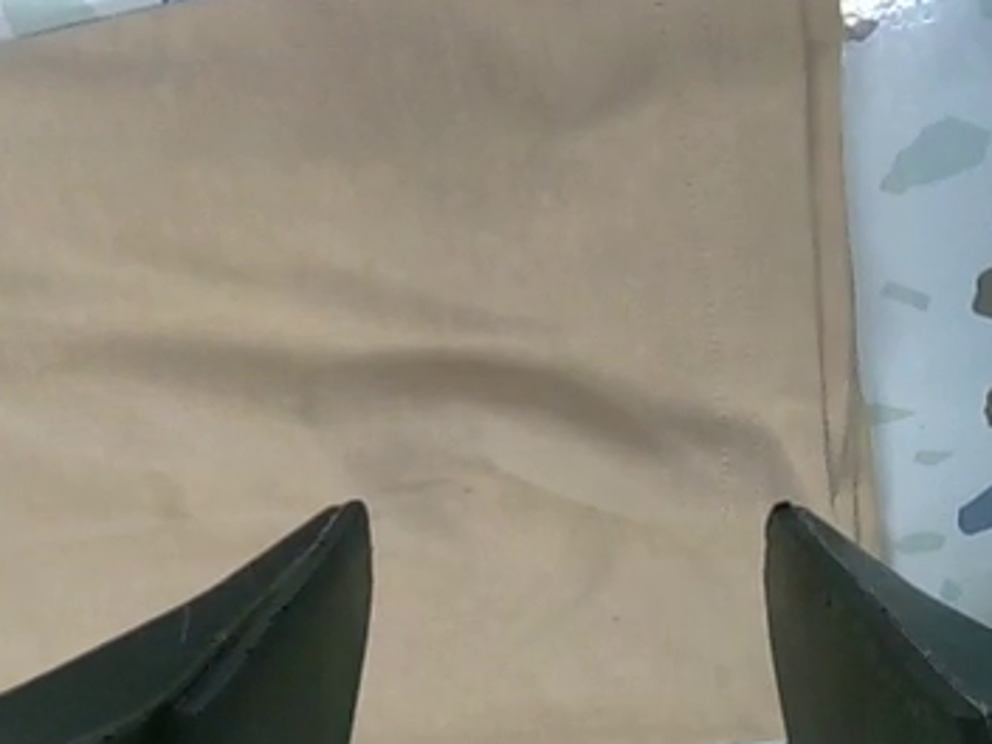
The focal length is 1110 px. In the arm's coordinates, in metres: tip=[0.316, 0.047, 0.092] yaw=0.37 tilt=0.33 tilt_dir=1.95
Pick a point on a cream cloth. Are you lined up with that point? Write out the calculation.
Cream cloth: at (455, 238)
Where the gripper would land: (569, 264)
Gap right in the picture ≈ -0.023 m
Gap up in the picture ≈ 0.006 m
Picture right, in the arm's axes = (cos(yaw), sin(yaw)) = (cos(0.37), sin(0.37)) = (0.932, 0.362)
Picture up, in the arm's axes = (-sin(yaw), cos(yaw)) = (-0.362, 0.932)
Move = gap right × picture right + gap up × picture up = -0.023 × (0.932, 0.362) + 0.006 × (-0.362, 0.932) = (-0.024, -0.003) m
Target = tip + move = (0.316, 0.047) + (-0.024, -0.003) = (0.292, 0.044) m
Length of the move = √((-0.024)² + (-0.003)²) = 0.024 m
Lined up (within 0.02 m)? 0.024 ≥ 0.02, so no
